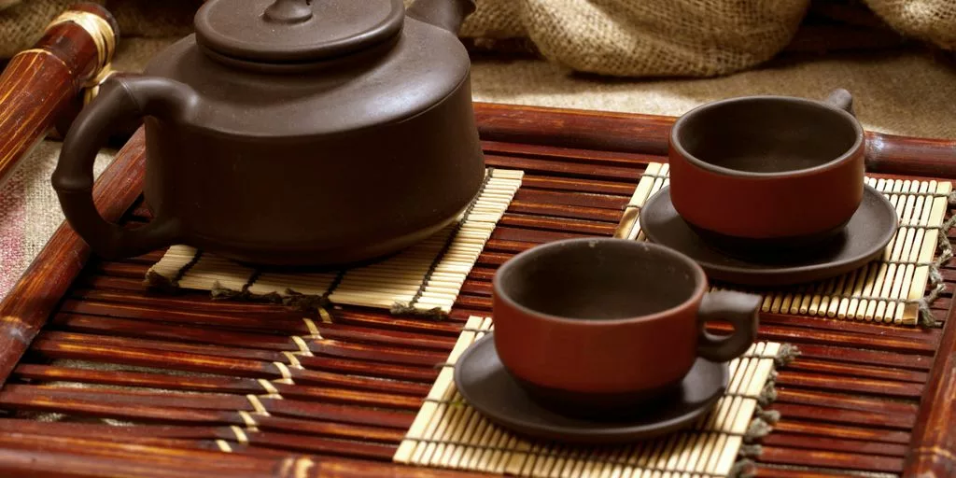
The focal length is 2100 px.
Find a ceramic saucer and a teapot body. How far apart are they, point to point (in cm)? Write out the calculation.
Ceramic saucer: at (560, 428), depth ≈ 69.5 cm
Teapot body: at (316, 188), depth ≈ 78.9 cm
Difference across the image ≈ 12.0 cm
Depth difference = 78.9 - 69.5 = 9.4 cm
Straight-line distance = √(difference across the image² + depth difference²) = √(12.0² + 9.4²) = 15.2 cm
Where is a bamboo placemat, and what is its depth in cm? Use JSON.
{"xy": [370, 283], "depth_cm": 82.5}
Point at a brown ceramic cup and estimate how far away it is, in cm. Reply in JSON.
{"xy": [610, 322], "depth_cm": 67.5}
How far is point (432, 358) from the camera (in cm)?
77.5
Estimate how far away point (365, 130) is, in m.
0.781
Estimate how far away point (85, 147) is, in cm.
78.4
